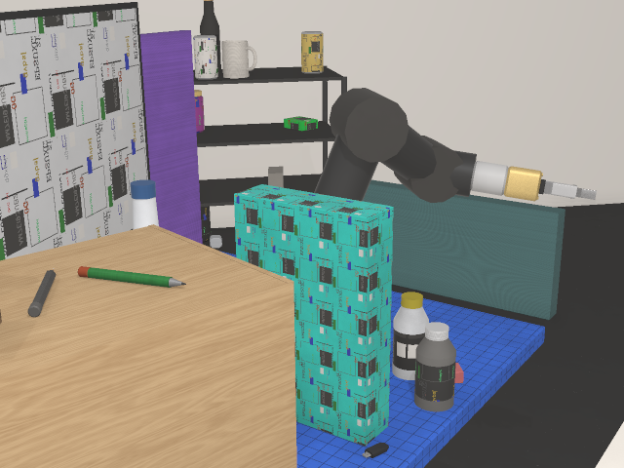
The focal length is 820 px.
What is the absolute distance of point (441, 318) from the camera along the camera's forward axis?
4.400 feet

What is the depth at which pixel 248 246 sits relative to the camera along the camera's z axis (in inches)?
39.62

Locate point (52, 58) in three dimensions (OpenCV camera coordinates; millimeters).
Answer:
(-337, -228, 1062)

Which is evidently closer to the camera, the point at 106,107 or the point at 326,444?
the point at 326,444

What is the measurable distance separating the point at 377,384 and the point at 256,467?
0.228 metres

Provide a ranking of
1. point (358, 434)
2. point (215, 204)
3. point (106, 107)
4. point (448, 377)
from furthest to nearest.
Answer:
point (215, 204)
point (106, 107)
point (448, 377)
point (358, 434)

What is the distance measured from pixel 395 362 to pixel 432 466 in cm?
105.1

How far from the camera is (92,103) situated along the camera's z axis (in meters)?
1.164

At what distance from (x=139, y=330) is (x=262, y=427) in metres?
0.184

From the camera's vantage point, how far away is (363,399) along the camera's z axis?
0.964m

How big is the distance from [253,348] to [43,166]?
0.462 meters

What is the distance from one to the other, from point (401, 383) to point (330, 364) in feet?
0.620

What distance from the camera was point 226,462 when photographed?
0.773m

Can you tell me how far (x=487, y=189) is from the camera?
123.9 cm

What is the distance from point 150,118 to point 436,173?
589 millimetres

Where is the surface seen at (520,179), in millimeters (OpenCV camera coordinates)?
(310, -81, 1220)

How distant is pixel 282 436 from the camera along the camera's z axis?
2.677 ft

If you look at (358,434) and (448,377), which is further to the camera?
(448,377)

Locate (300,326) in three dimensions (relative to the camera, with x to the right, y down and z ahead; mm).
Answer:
(-14, 111, 990)

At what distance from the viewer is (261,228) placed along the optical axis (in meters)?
0.986

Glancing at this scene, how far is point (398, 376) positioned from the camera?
1146mm

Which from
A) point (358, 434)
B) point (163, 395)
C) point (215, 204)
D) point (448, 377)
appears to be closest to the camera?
point (163, 395)
